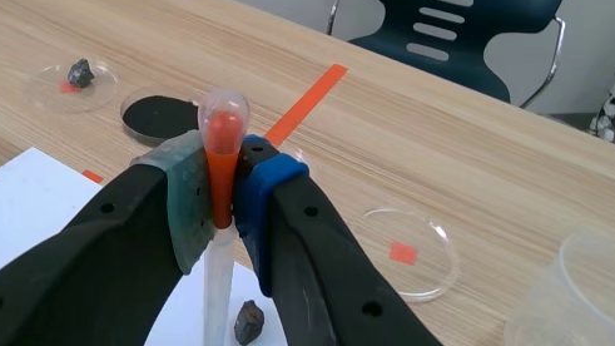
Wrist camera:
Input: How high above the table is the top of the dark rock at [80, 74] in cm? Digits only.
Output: 2.0
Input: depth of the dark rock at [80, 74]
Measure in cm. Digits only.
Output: 51.7
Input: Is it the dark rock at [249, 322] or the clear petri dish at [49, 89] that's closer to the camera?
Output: dark rock
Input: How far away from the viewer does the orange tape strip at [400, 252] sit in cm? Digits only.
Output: 40.9
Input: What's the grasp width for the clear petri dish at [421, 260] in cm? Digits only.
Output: 9.1
